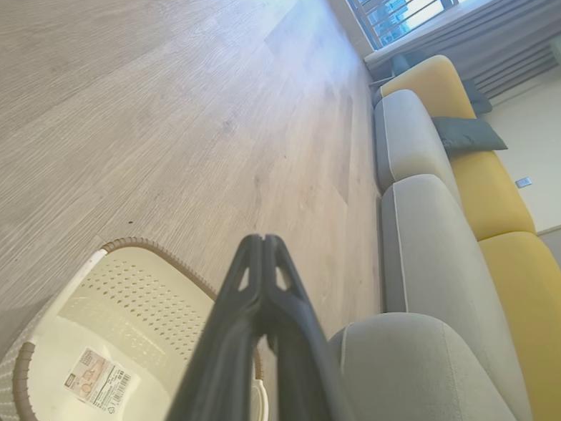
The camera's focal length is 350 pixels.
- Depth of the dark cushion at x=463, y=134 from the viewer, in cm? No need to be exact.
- The camera is 273cm from the dark cushion at x=463, y=134.
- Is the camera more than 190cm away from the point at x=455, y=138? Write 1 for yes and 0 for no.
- 1
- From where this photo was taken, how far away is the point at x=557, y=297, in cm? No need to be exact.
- Around 163cm.
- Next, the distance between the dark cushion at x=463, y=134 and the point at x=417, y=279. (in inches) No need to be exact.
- Roughly 72in.
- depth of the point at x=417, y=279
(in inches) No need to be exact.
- Looks like 55in.
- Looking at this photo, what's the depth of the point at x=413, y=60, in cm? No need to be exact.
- It's 351cm away.
